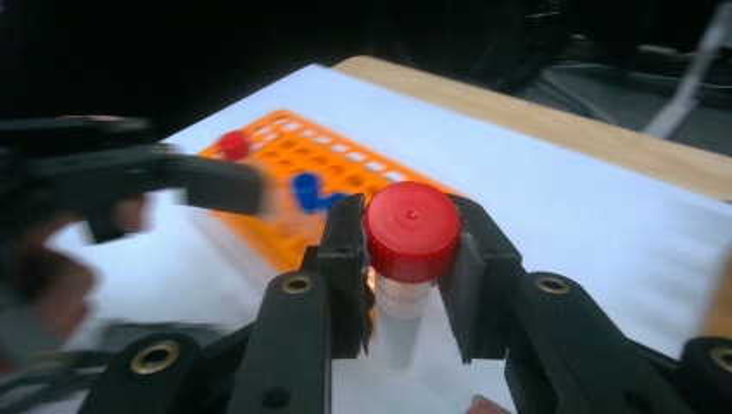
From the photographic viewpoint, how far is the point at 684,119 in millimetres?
1358

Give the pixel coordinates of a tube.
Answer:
[406, 285]

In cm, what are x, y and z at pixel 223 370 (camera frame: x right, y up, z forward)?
(-2.1, -2.4, 5.6)

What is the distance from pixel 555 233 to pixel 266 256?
229 mm

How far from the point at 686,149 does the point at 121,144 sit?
482 mm

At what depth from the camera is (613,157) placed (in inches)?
15.02

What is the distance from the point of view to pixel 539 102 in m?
1.57

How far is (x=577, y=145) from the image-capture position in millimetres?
402

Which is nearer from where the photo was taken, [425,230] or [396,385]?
[425,230]

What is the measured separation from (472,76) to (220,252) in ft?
4.78

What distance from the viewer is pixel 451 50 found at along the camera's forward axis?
59.21 inches

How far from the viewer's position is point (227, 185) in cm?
16.2

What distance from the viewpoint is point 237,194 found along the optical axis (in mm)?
166

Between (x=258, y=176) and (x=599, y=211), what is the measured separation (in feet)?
0.92

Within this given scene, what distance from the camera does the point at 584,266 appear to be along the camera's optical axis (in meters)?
0.27

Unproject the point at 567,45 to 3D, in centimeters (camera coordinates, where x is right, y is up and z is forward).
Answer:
(100.4, 80.2, 185.5)

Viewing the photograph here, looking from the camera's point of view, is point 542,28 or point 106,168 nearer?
point 106,168
